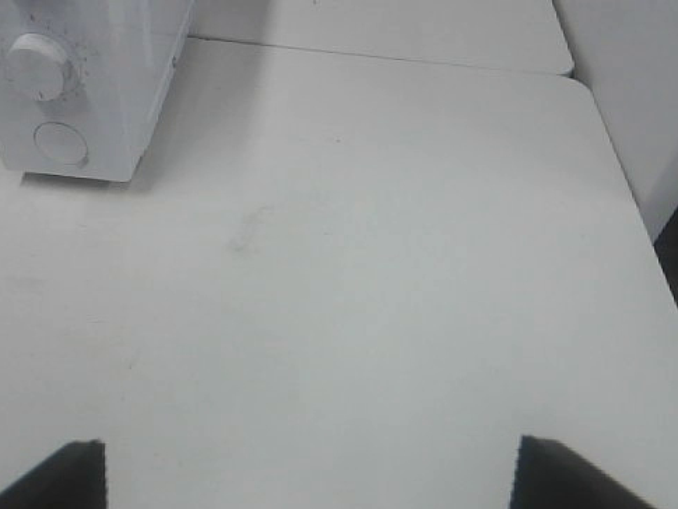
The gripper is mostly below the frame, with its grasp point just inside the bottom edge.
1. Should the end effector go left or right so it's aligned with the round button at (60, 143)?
left
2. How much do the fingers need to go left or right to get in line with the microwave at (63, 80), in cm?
left 14.2 cm
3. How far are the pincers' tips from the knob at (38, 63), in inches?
15.0 in
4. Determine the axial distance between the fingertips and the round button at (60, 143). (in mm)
387 mm
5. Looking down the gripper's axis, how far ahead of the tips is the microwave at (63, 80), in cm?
34.7 cm
